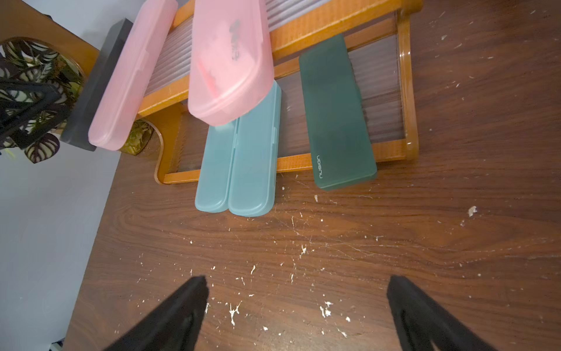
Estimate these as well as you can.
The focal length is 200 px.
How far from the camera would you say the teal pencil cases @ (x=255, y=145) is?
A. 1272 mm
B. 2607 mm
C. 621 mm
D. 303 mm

D.

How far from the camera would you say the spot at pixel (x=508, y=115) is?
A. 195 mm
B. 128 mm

A.

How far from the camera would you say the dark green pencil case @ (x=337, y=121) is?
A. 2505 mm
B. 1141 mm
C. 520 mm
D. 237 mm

D.

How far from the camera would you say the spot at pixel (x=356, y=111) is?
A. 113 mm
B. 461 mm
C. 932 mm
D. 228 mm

D.

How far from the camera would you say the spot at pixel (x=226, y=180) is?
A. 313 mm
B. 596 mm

A.

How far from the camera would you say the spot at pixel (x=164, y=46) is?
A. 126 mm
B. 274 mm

B.

